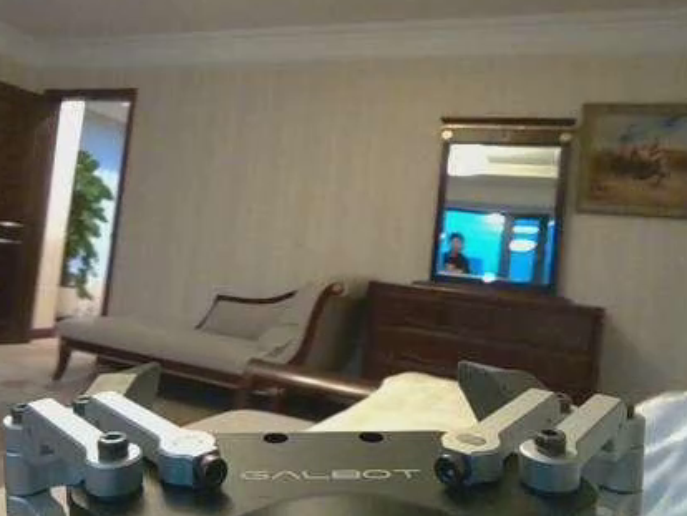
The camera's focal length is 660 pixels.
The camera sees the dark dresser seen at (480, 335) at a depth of 3.33 metres.
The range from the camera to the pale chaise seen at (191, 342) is 3.67 metres.
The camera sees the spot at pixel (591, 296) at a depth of 3.63 metres.
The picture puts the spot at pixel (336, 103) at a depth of 4.15 metres.
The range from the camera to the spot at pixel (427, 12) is 3.82 metres.
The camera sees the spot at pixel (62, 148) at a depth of 5.12 metres.
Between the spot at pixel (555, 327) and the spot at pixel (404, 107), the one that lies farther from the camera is the spot at pixel (404, 107).
